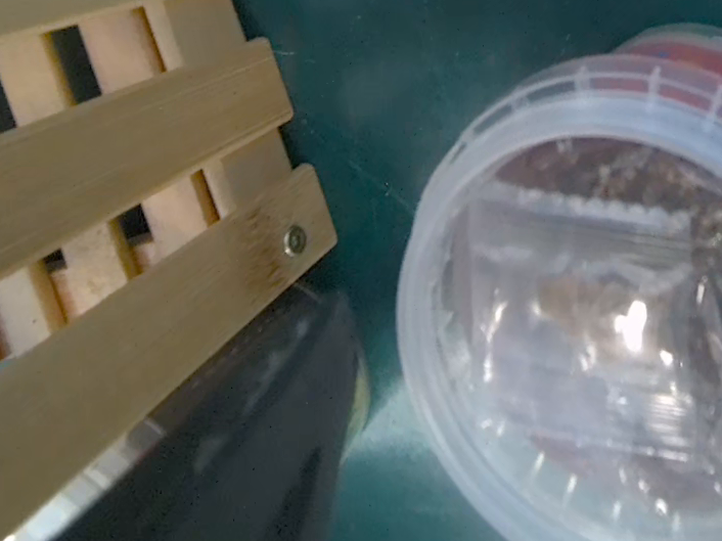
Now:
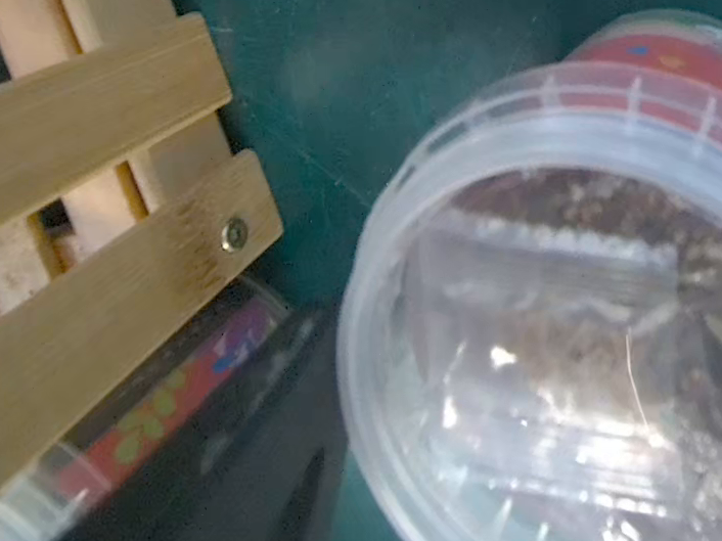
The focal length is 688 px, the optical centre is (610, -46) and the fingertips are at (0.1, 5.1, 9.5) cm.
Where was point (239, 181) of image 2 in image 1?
[299, 192]
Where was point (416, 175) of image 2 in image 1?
[466, 150]
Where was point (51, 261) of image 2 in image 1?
[129, 266]
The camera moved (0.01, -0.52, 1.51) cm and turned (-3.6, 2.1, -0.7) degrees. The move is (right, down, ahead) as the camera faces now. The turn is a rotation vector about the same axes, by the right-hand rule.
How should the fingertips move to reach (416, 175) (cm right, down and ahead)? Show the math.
In image 1: (466, 150)
Lens distortion: small
Without the rotation = (466, 150) rotated by (3.6, -2.1, 0.7) degrees = (440, 104)
Shift in y = 104 - 175 = -71 px
Pixels from centre = 104 - (-46) = 150 px
Depth = (focal length * move down - pixels from centre * move ahead) / shift = (688 * (-0.52) - 150 * 1.51) / (-71) = (-357.76 - 226.5) / (-71) = -584.26 / (-71) = 8.2 cm
Right of the camera = (x - centre x) * depth / focal length = (416 - 610) * 8.2 / 688 = -2.3 cm
Down from the camera = (y - centre y) * depth / focal length = (175 - (-46)) * 8.2 / 688 = 2.6 cm
Offset = (right, down, depth) - fingertips = (-2.3, 2.6, 8.2) - (0.1, 5.1, 9.5) = (-2.4, -2.5, -1.3) cm
Between the fingers? no
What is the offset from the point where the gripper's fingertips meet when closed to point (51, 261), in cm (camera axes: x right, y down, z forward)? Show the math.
In image 1: (129, 266)
Lens distortion: small
Without the rotation = (129, 266) rotated by (3.6, -2.1, 0.7) degrees = (100, 217)
Shift in x = 100 - 51 = 49 px
Pixels from centre = 100 - 610 = -510 px
Depth = (focal length * move right - pixels from centre * move ahead) / shift = (688 * 0.01 - (-510) * 1.51) / 49 = (6.88 - (-770.1)) / 49 = 776.98 / 49 = 15.9 cm
Right of the camera: about -13.0 cm
Down from the camera: about 6.7 cm
Offset = (right, down, depth) - fingertips = (-13.0, 6.7, 15.9) - (0.1, 5.1, 9.5) = (-13.1, 1.6, 6.4) cm
Between the fingers? no
